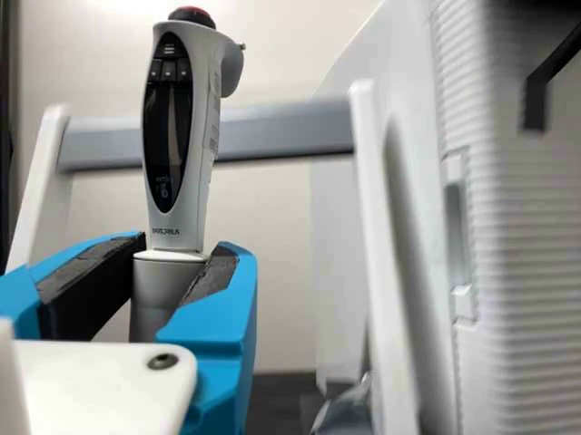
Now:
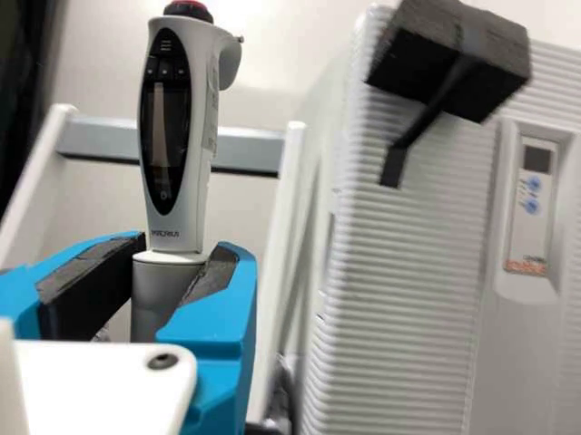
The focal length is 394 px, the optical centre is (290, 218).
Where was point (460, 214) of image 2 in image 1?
out of view
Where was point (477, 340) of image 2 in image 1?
out of view
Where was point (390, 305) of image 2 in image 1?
[566, 291]
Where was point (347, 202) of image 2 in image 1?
[482, 162]
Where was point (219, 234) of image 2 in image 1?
hidden
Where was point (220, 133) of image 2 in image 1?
[266, 113]
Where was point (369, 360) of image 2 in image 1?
[554, 368]
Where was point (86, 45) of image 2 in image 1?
[47, 68]
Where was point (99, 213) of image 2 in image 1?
hidden
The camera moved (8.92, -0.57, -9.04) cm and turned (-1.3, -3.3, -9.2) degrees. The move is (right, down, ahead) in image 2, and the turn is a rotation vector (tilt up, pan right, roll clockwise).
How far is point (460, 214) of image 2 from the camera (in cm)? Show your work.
Same point in image 1: out of view, so can't triangulate
Depth ≈ 33.5 cm
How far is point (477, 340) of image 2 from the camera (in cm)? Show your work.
Same point in image 1: out of view, so can't triangulate
Depth ≈ 33.2 cm
